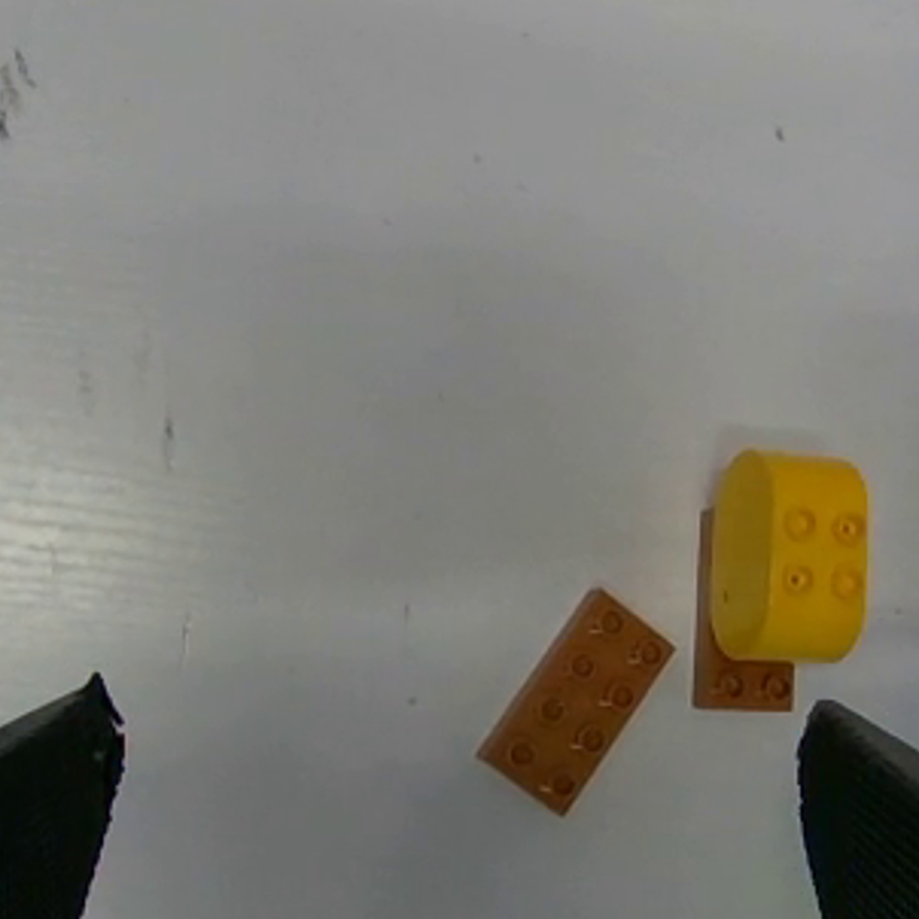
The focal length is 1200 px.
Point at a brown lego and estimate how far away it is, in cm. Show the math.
Location: (607, 658)
Edge pixels: (518, 787), (634, 619)
Apparent span = sqrt((634 - 518)**2 + (787 - 619)**2) = 204 px
Physical span ~ 6.2 cm
Depth = focal length * physical span / apparent span = 1200 * 6.2 / 204 = 36.5 cm
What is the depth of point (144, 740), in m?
0.33
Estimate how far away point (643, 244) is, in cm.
38.2
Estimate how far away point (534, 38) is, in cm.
37.5
